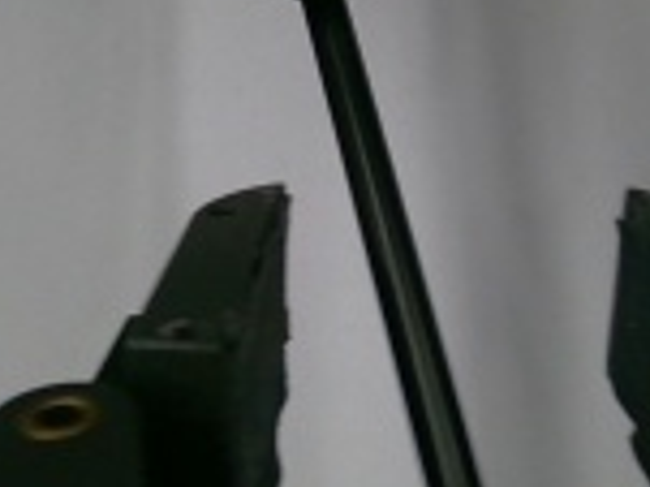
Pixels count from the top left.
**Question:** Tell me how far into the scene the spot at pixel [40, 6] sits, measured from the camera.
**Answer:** I'd estimate 22.5 cm.

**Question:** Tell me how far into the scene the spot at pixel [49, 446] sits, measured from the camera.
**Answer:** I'd estimate 6.7 cm.

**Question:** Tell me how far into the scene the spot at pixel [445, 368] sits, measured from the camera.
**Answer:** I'd estimate 10.2 cm.

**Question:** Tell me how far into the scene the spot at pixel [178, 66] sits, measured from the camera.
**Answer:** I'd estimate 22.0 cm.

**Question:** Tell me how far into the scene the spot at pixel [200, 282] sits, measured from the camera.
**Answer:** I'd estimate 8.2 cm.

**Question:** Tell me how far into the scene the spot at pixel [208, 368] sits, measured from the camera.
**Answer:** I'd estimate 7.2 cm.

